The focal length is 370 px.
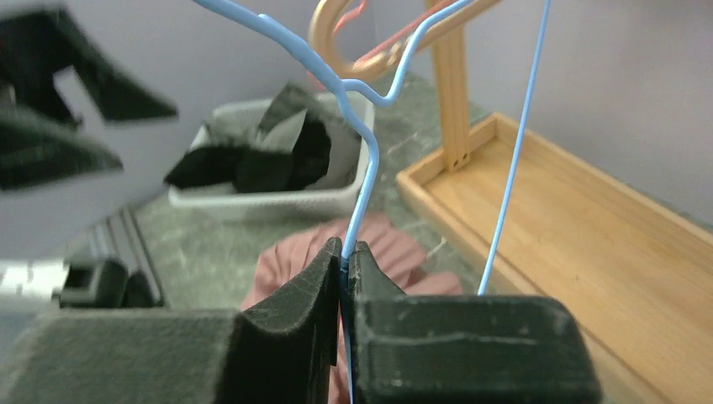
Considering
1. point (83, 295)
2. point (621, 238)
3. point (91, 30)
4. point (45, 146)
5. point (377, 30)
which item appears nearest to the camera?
point (45, 146)

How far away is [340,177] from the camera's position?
609mm

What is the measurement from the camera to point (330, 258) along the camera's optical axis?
112mm

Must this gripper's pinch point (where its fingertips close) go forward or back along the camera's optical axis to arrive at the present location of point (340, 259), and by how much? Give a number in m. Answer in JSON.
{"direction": "back", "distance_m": 0.033}

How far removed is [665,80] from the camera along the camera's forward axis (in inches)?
18.54

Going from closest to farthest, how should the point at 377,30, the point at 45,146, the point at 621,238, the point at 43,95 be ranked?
the point at 45,146 < the point at 43,95 < the point at 621,238 < the point at 377,30

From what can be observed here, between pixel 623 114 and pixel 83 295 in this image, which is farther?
pixel 623 114

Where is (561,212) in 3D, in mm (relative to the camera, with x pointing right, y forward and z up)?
(311, 570, -19)

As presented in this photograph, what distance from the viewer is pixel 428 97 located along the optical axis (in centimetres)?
82.1

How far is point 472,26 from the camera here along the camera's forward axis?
67.4cm

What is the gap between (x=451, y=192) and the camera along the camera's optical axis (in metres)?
0.64

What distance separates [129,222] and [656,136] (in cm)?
94.8

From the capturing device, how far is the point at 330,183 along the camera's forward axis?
23.50 inches

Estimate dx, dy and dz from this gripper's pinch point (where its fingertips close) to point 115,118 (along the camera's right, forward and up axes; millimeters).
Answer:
(-218, 178, 93)

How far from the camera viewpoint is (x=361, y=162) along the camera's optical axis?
1.916 feet

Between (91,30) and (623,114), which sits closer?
(623,114)

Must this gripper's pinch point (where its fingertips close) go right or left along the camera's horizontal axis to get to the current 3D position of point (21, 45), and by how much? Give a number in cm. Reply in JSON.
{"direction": "left", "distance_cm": 24.9}

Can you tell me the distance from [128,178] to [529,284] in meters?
0.78

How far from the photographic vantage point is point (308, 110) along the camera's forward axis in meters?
0.58

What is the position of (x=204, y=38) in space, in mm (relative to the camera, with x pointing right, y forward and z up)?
(-306, 700, 313)

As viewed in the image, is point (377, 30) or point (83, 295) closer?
point (83, 295)

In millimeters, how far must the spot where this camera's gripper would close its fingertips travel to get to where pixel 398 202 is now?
509

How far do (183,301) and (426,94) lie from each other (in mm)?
644

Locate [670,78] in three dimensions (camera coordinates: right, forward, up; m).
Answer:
(0.397, 0.465, 0.157)

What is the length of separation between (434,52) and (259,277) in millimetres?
379

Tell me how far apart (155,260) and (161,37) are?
409 millimetres

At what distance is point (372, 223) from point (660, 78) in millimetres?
440
